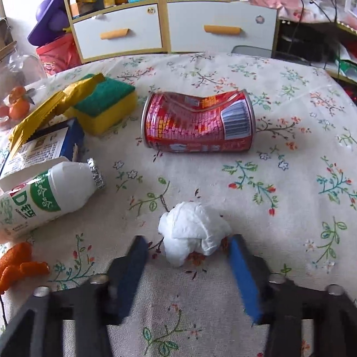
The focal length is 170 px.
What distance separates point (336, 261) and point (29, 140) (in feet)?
0.911

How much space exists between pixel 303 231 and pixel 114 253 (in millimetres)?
126

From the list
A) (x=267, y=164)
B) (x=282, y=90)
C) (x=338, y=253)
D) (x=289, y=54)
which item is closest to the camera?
(x=338, y=253)

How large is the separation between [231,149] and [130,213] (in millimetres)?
85

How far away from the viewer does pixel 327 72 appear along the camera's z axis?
52.2cm

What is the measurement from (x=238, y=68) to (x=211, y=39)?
45.3cm

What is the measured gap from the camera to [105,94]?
0.175 meters

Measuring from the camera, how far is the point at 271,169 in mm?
140

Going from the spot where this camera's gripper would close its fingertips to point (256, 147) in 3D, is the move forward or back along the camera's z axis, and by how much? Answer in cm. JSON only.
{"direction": "forward", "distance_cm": 2.6}

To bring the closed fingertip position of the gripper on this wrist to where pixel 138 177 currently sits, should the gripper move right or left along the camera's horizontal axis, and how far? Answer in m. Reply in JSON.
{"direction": "left", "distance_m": 0.038}

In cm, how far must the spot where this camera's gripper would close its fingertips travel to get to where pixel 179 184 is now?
3.8

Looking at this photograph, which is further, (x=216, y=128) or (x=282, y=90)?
(x=282, y=90)

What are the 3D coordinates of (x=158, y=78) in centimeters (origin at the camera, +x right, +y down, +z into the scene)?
(-2.9, -13.8, 24.3)

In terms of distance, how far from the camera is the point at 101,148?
17.2 centimetres

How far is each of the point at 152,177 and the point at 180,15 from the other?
67.2 centimetres

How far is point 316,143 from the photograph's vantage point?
15.2 centimetres

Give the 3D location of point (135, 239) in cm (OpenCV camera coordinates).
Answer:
(-2.5, 3.5, 10.5)

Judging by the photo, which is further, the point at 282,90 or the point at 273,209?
the point at 282,90

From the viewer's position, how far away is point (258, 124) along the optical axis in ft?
0.559

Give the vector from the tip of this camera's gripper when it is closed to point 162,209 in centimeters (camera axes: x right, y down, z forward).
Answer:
(-1.8, -2.0, 0.2)

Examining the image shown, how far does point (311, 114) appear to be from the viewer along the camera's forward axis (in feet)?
0.584

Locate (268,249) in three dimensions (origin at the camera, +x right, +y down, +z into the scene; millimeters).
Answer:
(55, 44, 105)

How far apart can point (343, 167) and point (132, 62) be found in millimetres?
345

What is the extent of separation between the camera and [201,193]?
0.134 metres

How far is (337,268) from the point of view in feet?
0.285

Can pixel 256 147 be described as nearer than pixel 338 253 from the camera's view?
No

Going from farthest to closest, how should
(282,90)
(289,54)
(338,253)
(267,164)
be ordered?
(289,54), (282,90), (267,164), (338,253)
